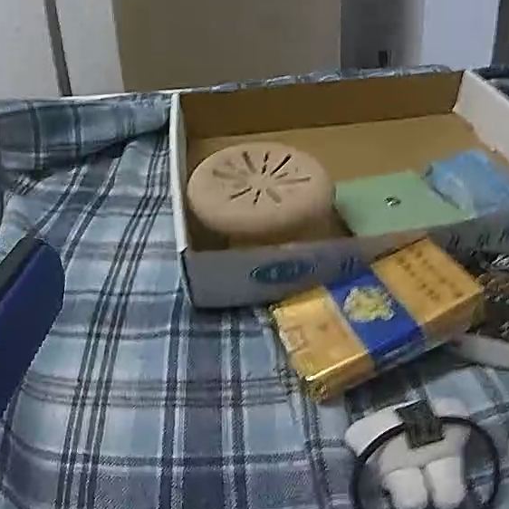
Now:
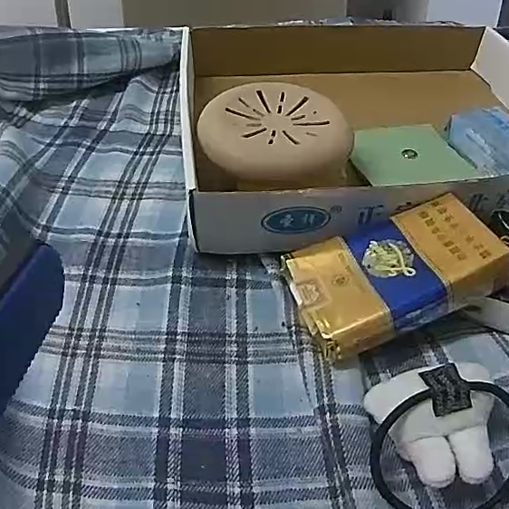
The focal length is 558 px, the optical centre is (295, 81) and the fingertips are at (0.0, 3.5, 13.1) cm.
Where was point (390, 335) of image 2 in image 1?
[372, 374]
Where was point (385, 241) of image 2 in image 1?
[365, 287]
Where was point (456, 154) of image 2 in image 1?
[439, 197]
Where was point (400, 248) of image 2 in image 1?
[379, 293]
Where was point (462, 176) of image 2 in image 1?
[442, 219]
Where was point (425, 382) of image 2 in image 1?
[399, 417]
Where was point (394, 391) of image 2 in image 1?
[372, 426]
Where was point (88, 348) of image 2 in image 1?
[96, 398]
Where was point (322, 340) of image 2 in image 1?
[307, 381]
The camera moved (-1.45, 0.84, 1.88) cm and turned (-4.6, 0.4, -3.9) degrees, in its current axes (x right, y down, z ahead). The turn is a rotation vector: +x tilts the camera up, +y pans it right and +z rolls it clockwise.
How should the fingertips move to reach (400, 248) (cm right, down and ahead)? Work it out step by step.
Match in image 1: (379, 293)
Lens distortion: noticeable, but triangulation still works here
With the camera's turn undone = (379, 293) rotated by (4.6, -0.4, 3.9) degrees = (360, 248)
Disparity in x = 360 - 400 = -40 px
Pixels from centre = 360 - 295 = 65 px
Depth = (focal length * move right - pixels from centre * move ahead) / disparity = (558 * (-1.45) - 65 * 1.88) / (-40) = (-809.1 - 122.2) / (-40) = -931.3 / (-40) = 23.3 cm
Right of the camera ~ 4.6 cm
Down from the camera ~ 7.3 cm
From the fingertips = (right, down, depth) - fingertips = (4.6, 7.3, 23.3) - (0.0, 3.5, 13.1) = (4.6, 3.8, 10.2) cm
Between the fingers? no
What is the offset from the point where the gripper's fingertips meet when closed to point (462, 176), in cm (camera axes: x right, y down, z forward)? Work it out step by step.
Match in image 1: (442, 219)
Lens distortion: small
With the camera's turn undone = (442, 219) rotated by (4.6, -0.4, 3.9) degrees = (427, 181)
Disparity in x = 427 - 462 = -35 px
Pixels from centre = 427 - 295 = 132 px
Depth = (focal length * move right - pixels from centre * move ahead) / disparity = (558 * (-1.45) - 132 * 1.88) / (-35) = (-809.1 - 248.16) / (-35) = -1057.26 / (-35) = 30.2 cm
Right of the camera ~ 9.5 cm
Down from the camera ~ 5.4 cm
From the fingertips = (right, down, depth) - fingertips = (9.5, 5.4, 30.2) - (0.0, 3.5, 13.1) = (9.5, 1.9, 17.1) cm
Between the fingers? no
